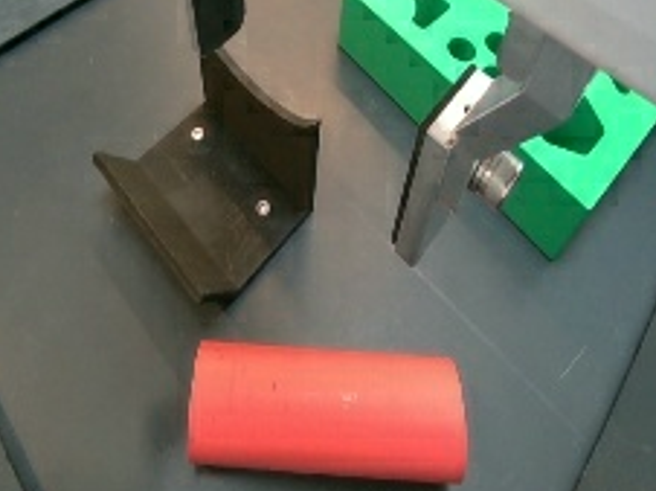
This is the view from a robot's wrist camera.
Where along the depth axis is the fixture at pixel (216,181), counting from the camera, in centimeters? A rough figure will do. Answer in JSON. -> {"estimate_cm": 35}
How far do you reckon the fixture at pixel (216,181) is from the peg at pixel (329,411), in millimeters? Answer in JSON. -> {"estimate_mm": 161}
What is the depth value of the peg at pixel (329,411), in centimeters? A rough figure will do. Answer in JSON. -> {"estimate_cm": 24}
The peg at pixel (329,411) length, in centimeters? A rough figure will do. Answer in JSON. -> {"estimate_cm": 15}
